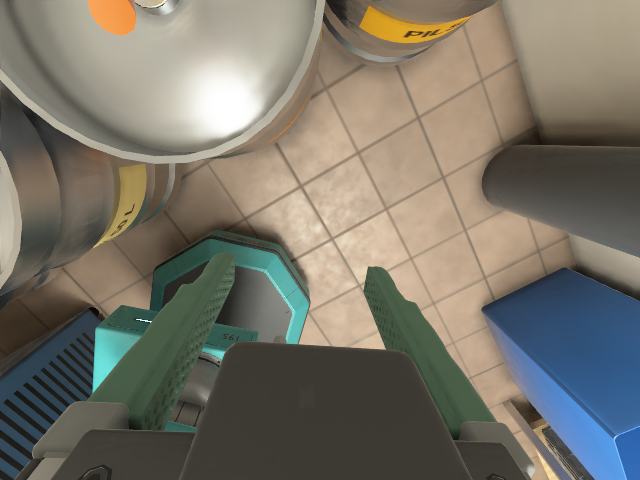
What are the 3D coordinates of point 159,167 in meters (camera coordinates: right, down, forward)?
(-0.396, -0.179, 0.726)

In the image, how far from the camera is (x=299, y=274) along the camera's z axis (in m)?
0.999

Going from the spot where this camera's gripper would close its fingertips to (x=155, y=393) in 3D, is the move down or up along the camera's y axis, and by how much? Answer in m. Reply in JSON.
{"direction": "down", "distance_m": 0.019}

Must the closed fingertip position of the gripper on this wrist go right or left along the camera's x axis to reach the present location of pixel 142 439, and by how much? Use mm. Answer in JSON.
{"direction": "left", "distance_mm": 21}

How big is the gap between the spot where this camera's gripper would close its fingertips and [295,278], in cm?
71.9

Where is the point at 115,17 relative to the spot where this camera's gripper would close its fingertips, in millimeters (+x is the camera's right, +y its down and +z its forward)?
(-115, -156, 14)

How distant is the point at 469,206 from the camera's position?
0.953 metres

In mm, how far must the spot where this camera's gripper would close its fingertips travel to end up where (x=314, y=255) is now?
813

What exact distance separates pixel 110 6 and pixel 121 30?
1.2 cm

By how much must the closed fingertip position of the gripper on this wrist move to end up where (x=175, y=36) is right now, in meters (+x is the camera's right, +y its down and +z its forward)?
(-0.164, -0.265, 0.189)

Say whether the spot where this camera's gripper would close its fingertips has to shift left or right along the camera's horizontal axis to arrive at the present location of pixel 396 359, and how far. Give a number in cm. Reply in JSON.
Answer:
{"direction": "right", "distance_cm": 2.3}

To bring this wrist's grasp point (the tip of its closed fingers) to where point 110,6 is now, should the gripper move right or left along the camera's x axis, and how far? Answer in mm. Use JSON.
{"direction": "left", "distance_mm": 115}

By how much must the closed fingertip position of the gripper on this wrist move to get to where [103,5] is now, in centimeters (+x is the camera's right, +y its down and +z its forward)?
(-11.8, -15.9, 0.8)

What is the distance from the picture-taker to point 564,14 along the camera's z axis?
0.643 meters

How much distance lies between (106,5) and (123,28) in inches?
0.50

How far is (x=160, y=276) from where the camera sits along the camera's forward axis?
0.825 m

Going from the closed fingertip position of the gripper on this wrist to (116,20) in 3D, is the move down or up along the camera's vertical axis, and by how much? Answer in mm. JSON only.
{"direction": "up", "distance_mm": 155}

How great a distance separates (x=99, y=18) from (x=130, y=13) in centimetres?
1.8

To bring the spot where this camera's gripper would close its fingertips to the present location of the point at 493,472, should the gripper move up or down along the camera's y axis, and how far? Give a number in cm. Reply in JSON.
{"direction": "down", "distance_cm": 2.4}

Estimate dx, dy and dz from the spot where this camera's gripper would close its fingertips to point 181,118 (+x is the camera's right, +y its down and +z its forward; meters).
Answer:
(-0.176, -0.183, 0.230)
